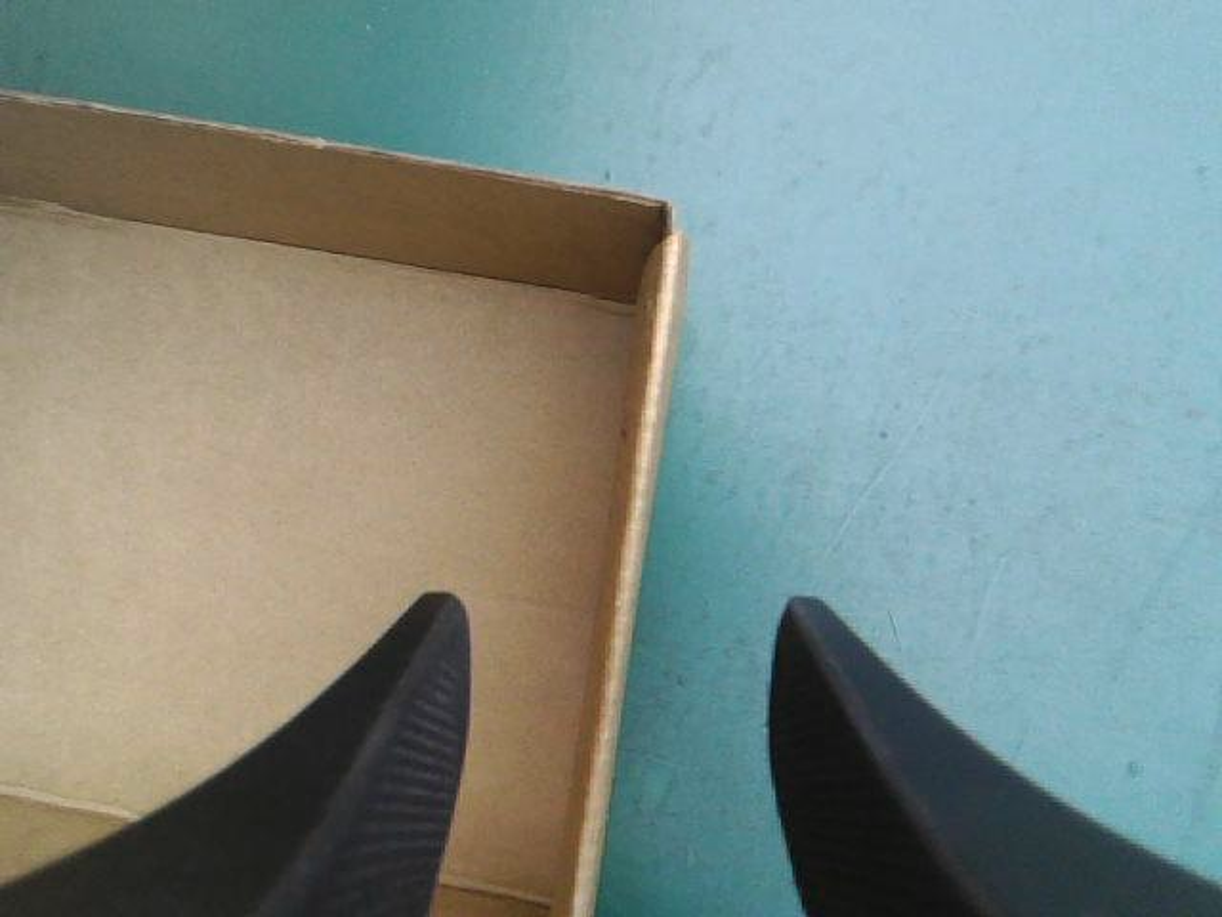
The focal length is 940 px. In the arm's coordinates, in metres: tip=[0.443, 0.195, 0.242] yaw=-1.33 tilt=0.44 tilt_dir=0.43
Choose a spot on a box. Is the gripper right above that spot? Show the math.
Box: at (319, 383)
Where the gripper would land: (656, 562)
Error right in the picture: about -0.100 m
Error up in the picture: about 0.050 m
Picture right, in the arm's axes = (cos(yaw), sin(yaw)) = (cos(-1.33), sin(-1.33)) = (0.238, -0.971)
Picture up, in the arm's axes = (-sin(yaw), cos(yaw)) = (0.971, 0.238)
Move = error right * picture right + error up * picture up = -0.100 * (0.238, -0.971) + 0.050 * (0.971, 0.238) = (0.025, 0.109) m
New position = tip + move = (0.443, 0.195) + (0.025, 0.109) = (0.468, 0.304) m
Length of the move = sqrt(0.025^2 + 0.109^2) = 0.112 m
Lined up (within 0.02 m)? 0.112 >= 0.02, so no
